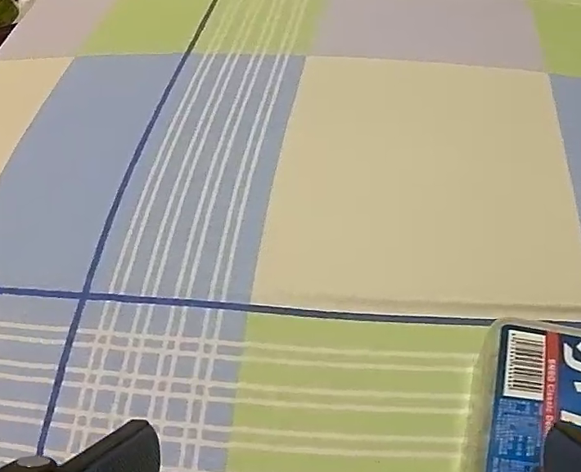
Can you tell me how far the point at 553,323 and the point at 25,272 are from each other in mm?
229

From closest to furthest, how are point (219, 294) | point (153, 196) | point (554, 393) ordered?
1. point (554, 393)
2. point (219, 294)
3. point (153, 196)

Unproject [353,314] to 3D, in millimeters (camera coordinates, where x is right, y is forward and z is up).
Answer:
(24, 238, -31)

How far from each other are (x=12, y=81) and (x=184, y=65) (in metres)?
0.11

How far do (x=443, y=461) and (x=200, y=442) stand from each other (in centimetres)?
8.6

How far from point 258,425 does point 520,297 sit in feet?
0.39

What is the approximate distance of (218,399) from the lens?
21.7 cm

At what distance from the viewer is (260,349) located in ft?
0.75

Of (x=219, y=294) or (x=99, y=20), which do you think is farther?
(x=99, y=20)

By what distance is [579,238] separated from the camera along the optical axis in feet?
0.84

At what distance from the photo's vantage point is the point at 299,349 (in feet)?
0.75

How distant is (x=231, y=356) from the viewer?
0.749 feet

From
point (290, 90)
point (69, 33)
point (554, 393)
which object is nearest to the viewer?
point (554, 393)

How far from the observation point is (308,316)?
0.24 metres

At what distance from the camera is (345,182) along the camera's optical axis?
0.927ft

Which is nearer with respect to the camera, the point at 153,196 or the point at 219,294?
the point at 219,294

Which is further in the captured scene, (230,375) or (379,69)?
(379,69)

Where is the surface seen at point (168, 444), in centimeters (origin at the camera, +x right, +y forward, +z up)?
(-4.5, 20.6, -7.3)

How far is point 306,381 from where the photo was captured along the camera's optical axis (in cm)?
22.1

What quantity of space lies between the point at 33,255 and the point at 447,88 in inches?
9.10

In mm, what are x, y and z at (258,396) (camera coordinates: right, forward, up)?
(-12, 218, -58)

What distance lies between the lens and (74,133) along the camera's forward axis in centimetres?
31.3

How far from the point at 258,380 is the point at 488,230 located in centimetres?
12.2
